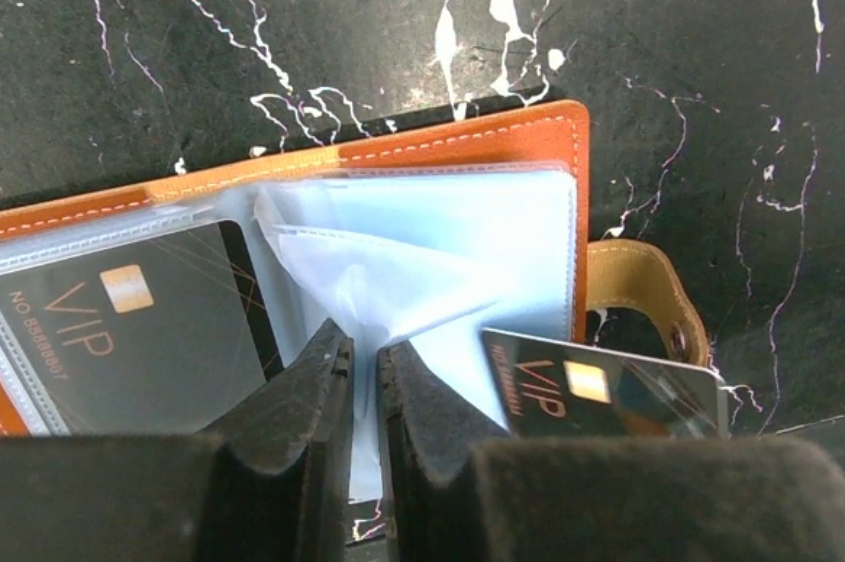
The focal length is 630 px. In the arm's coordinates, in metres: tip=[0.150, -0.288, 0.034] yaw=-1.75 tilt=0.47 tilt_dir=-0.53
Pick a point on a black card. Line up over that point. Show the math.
Black card: pixel (577, 390)
Where the gripper would land: (351, 294)
Gap right in the image ≈ 0.048 m
Gap up in the image ≈ -0.011 m
Image right, in the arm's axes = (cos(yaw), sin(yaw)) = (cos(-1.75), sin(-1.75)) = (-0.178, -0.984)
Image up, in the arm's axes = (-sin(yaw), cos(yaw)) = (0.984, -0.178)
Move = gap right × image right + gap up × image up = 0.048 × (-0.178, -0.984) + (-0.011) × (0.984, -0.178) = (-0.019, -0.045) m
Goal = tip + move = (0.150, -0.288) + (-0.019, -0.045) = (0.131, -0.333) m
Distance to move = √((-0.019)² + (-0.045)²) = 0.049 m
Lined up before moving (within 0.02 m)? 0.049 ≥ 0.02, so no
